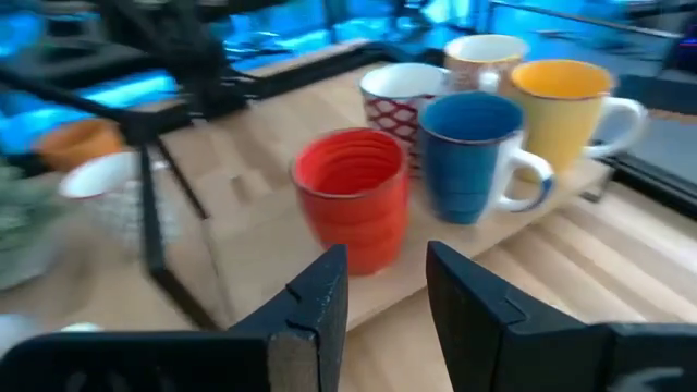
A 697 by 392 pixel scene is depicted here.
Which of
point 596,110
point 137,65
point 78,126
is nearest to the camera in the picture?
point 596,110

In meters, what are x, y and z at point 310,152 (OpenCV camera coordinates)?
(-0.035, -0.035, 0.283)

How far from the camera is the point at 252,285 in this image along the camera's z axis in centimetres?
32.0

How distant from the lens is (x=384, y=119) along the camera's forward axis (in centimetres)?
34.6

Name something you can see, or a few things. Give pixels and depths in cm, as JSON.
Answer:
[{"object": "red mug", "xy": [354, 196], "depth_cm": 23.3}]

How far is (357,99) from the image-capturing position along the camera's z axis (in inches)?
26.20

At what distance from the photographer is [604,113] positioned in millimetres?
321

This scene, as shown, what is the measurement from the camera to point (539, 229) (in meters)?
0.39

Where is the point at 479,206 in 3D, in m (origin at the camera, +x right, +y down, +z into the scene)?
(0.110, 0.009, 0.312)

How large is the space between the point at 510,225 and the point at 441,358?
13.8 centimetres

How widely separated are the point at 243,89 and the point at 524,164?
22.46 inches

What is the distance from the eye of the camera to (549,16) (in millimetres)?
2839

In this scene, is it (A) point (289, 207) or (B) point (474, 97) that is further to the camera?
(A) point (289, 207)

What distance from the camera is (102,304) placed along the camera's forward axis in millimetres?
378

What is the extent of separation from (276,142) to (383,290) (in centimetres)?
36.9

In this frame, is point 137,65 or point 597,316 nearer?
point 597,316

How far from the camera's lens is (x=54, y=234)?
421 millimetres

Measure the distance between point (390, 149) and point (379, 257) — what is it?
0.09 metres
